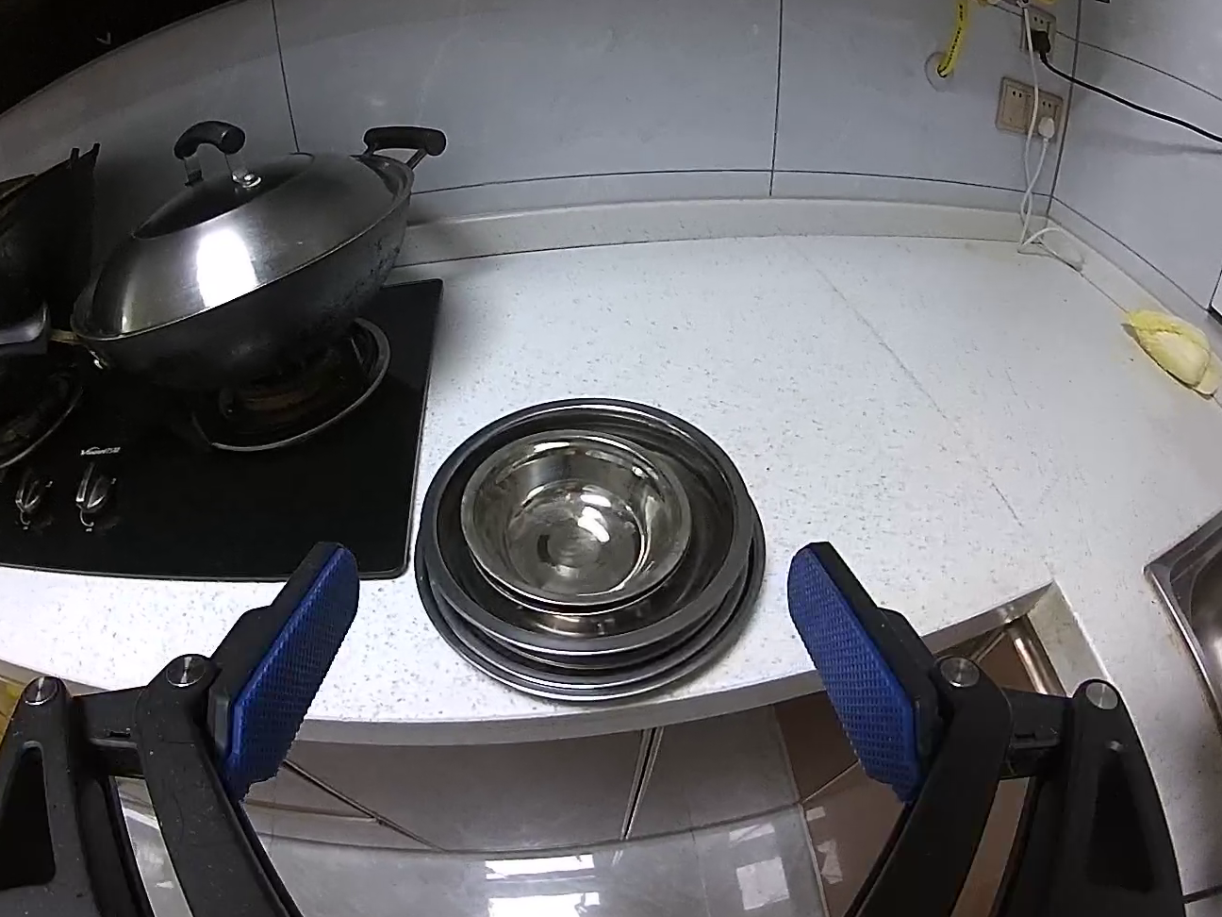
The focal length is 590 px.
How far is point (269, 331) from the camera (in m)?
0.364
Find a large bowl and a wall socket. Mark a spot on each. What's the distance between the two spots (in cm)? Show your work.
Large bowl: at (576, 520), depth ≈ 36.5 cm
Wall socket: at (1016, 98), depth ≈ 62.1 cm
Gap across the image ≈ 88.3 cm
Depth gap = 62.1 - 36.5 = 25.6 cm
Distance = √(gap across the image² + depth gap²) = √(88.3² + 25.6²) = 91.9 cm
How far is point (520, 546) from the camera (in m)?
0.345
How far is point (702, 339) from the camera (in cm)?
54.7
